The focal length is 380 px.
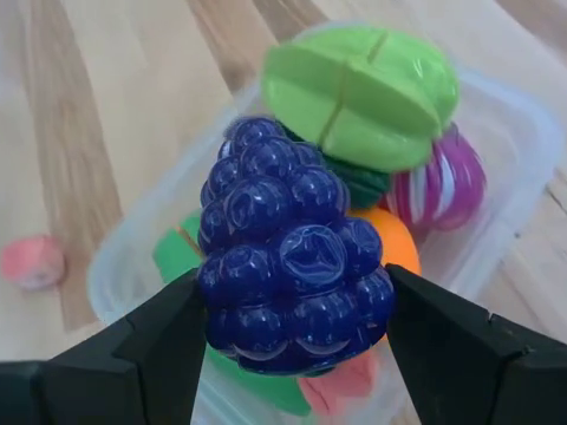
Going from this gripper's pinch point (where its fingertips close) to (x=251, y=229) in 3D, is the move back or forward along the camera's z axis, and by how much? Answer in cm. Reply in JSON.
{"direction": "back", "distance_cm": 1.8}

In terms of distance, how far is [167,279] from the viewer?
0.506 ft

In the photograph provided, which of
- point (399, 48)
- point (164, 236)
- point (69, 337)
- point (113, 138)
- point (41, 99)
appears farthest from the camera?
point (41, 99)

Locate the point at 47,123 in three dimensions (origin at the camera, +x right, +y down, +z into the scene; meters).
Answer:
(-0.164, -0.062, 0.255)

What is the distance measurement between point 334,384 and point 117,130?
0.20m

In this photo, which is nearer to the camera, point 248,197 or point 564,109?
point 248,197

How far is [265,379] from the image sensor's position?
139 millimetres

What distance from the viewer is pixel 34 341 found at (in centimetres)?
19.3

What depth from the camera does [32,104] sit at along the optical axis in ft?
0.87

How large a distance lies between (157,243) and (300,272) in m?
0.09

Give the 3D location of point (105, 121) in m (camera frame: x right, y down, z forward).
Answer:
(-0.120, -0.061, 0.250)

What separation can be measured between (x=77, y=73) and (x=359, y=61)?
231mm

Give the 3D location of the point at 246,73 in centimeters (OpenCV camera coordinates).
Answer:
(-2.5, -9.1, 25.2)

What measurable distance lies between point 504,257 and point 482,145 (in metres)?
0.06

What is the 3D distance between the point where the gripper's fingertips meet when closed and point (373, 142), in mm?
56

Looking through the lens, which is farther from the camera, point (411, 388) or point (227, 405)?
point (227, 405)

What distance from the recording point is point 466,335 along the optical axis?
0.07 meters

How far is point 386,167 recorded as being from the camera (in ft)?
0.44

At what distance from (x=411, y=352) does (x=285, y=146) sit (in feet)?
0.19

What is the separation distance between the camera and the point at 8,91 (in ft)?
0.89

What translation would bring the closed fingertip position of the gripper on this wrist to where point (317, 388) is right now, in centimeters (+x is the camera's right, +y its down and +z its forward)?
(0.9, 4.2, 2.5)

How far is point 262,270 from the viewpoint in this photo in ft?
0.29

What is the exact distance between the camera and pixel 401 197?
14.9 centimetres

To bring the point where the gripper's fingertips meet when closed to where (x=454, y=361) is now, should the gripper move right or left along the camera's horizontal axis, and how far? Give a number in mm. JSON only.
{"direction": "right", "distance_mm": 28}

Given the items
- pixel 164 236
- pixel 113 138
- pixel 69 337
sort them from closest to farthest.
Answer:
1. pixel 164 236
2. pixel 69 337
3. pixel 113 138

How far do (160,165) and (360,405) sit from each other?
17.2cm

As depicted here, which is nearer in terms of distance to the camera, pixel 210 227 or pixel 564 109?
pixel 210 227
